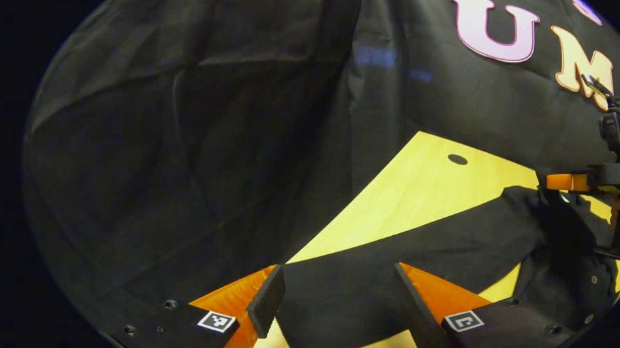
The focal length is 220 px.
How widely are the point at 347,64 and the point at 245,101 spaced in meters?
0.50

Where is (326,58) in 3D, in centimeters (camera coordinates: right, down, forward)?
(3.6, -38.8, 55.6)

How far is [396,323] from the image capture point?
0.14m

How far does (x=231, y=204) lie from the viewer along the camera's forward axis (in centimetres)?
44.8

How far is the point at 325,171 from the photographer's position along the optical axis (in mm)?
813

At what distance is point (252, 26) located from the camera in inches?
12.35

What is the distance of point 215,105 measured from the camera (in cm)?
33.9

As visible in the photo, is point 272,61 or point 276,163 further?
point 276,163

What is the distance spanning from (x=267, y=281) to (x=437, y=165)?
41.0 cm

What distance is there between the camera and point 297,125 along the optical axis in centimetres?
56.4

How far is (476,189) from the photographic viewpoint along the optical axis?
0.31 m

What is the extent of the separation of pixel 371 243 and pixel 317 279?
0.265ft

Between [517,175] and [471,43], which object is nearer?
[517,175]

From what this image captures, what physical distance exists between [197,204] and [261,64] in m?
0.33

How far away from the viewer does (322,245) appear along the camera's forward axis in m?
0.24

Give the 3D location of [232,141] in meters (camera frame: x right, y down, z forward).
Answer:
(-0.153, -0.072, 0.399)

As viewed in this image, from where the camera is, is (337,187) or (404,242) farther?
(337,187)

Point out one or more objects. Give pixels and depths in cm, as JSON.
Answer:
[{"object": "long black sleeve", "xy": [382, 267], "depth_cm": 20.1}]
